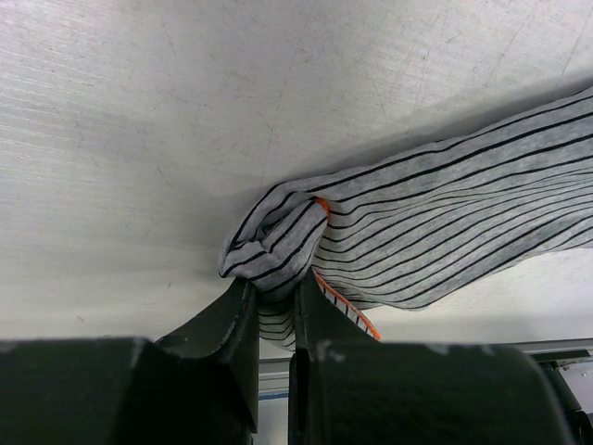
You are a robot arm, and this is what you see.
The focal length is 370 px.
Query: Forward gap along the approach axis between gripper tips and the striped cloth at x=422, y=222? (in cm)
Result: The forward distance from the fingertips along the approach axis to the striped cloth is 1.3 cm.
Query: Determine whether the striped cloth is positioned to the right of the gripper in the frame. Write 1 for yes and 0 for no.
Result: 1
